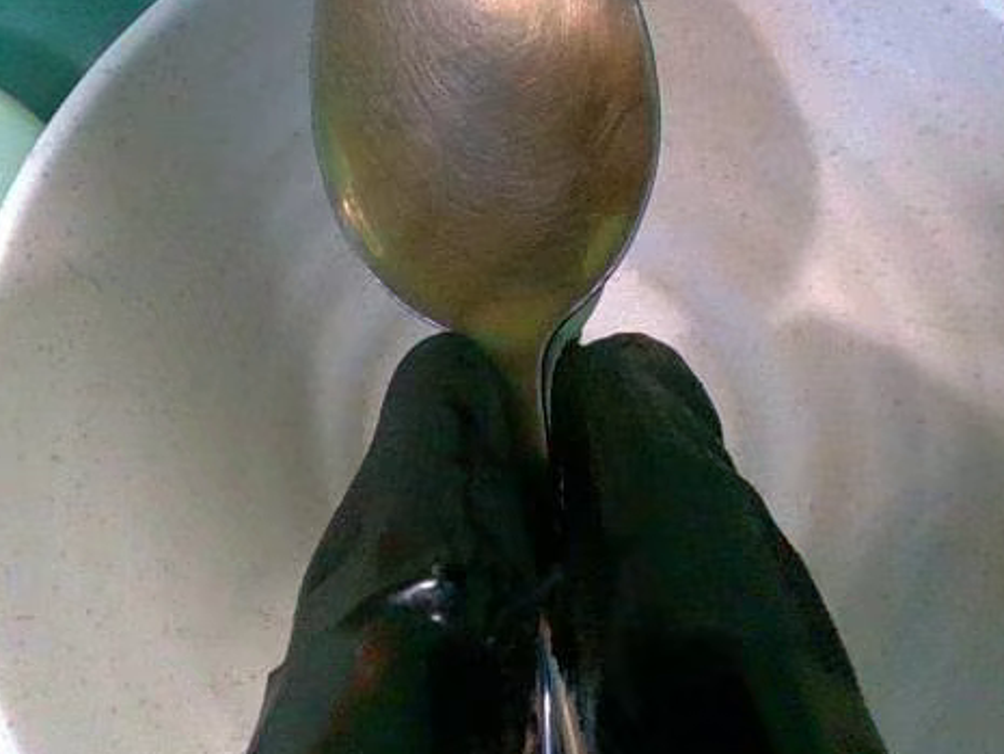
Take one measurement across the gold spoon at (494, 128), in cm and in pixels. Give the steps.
Real size ≈ 3.8 cm
Opposite edges: (316, 128), (657, 128)
Size in the image = 657 - 316 = 341 px
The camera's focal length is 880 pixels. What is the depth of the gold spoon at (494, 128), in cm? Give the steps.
Distance from the camera = focal length × real size / size in the image = 880 × 3.8 / 341 = 9.8 cm
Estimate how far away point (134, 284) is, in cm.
12.2
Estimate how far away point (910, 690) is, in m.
0.12
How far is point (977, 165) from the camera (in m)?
0.11
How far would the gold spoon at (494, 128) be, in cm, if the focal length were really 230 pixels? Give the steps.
Distance from the camera = focal length × real size / size in the image = 230 × 3.8 / 341 = 2.6 cm
